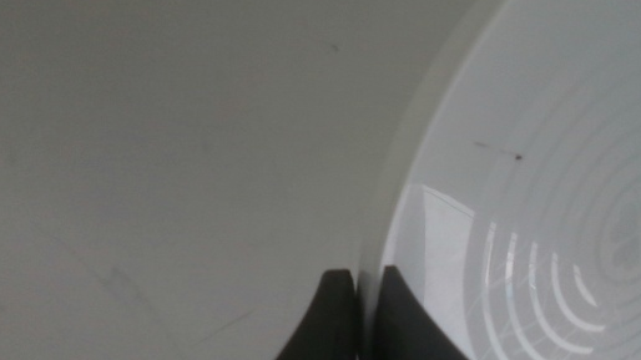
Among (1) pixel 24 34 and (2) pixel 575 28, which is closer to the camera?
(2) pixel 575 28

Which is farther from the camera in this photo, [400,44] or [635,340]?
[400,44]

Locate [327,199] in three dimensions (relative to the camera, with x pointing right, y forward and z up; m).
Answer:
(0.002, 0.195, -0.007)

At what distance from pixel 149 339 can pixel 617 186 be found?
5.88 inches

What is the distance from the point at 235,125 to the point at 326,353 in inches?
4.39

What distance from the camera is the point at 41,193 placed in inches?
6.84

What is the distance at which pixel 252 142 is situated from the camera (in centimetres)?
18.5

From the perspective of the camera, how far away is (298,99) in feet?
0.608

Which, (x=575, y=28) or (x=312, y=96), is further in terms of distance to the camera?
(x=312, y=96)

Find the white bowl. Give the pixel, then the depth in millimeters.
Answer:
(573, 197), 130 millimeters

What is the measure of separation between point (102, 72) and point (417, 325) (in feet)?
0.412

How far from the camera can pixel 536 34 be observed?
113mm

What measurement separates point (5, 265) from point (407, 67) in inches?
5.51

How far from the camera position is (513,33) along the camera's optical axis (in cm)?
11.2

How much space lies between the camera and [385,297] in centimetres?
10.1

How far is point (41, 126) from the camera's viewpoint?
17.0 cm

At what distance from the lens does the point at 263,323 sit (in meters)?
0.199

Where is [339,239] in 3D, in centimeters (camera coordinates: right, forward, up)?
(0.7, 19.9, -2.1)
